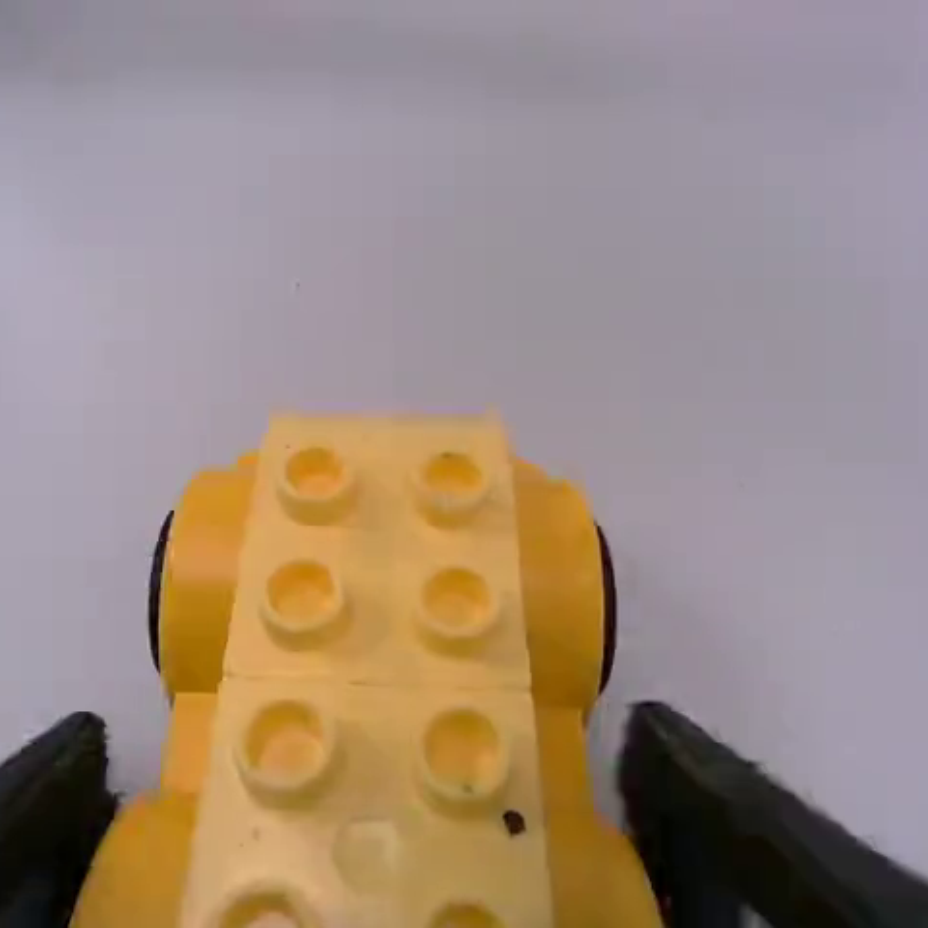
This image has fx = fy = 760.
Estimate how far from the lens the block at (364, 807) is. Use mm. It's roughly 66 millimetres from the lens.
